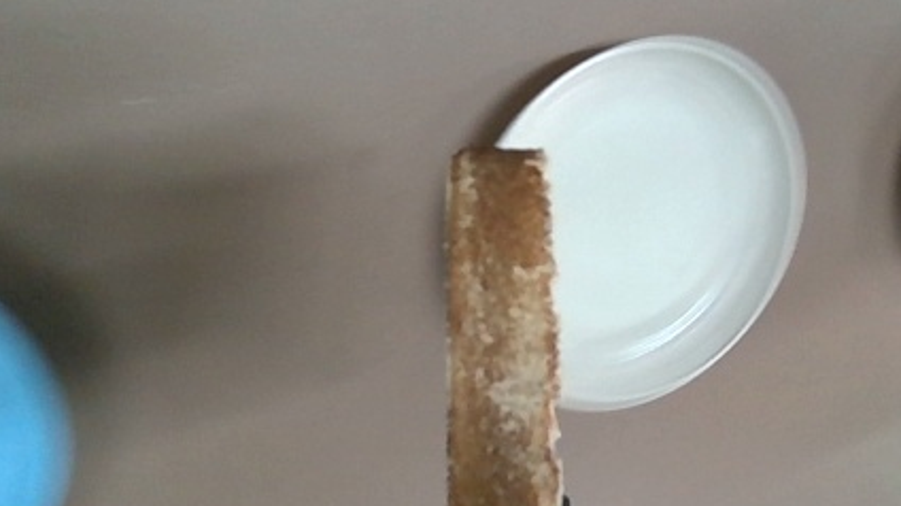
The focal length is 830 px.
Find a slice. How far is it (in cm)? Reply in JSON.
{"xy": [502, 317], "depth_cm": 11.7}
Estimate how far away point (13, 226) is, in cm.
31.2
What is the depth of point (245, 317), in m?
0.366
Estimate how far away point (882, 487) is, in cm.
64.2
